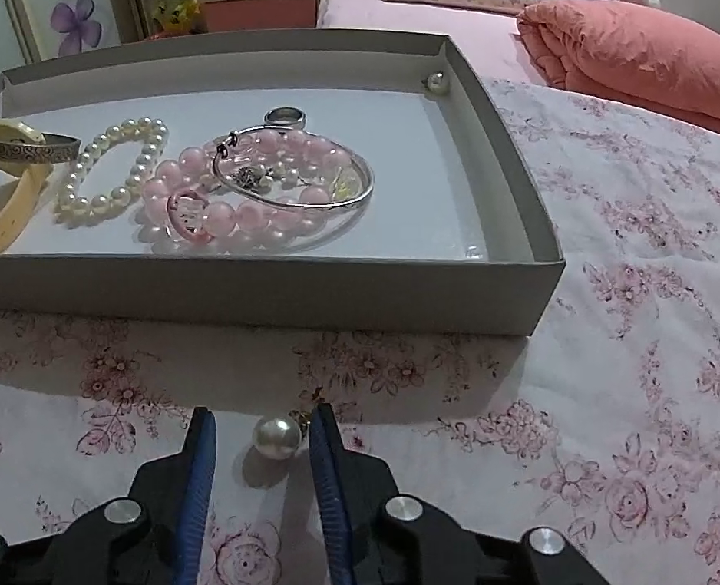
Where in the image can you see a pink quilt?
(648, 57)

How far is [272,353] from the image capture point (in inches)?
5.77

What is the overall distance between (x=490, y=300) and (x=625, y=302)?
0.250ft

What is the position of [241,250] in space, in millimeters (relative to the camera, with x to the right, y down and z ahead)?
(-44, -16, 172)

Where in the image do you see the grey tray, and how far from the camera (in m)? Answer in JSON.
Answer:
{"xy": [186, 282], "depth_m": 0.132}

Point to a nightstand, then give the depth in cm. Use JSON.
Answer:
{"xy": [255, 3], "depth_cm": 152.4}

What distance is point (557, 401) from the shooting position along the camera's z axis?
141mm

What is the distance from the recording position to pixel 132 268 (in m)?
0.127

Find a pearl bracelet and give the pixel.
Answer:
(110, 171)

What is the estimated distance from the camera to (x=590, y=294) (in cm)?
17.2

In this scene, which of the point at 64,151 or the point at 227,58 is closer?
the point at 64,151

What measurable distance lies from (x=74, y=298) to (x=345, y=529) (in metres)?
0.120

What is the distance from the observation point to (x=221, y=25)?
1587 mm

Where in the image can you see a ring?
(286, 115)

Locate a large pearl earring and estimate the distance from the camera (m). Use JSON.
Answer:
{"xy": [276, 437], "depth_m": 0.120}

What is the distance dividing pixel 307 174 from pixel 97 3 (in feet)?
6.331

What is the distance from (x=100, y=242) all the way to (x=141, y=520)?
0.143 metres

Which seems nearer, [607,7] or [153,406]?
[153,406]

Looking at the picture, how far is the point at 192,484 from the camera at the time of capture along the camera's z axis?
8.2 centimetres

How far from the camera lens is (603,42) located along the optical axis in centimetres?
81.2

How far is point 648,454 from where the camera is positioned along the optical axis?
128mm

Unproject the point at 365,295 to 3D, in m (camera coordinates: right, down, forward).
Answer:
(0.002, 0.001, 0.137)

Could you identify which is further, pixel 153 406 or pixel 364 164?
pixel 364 164
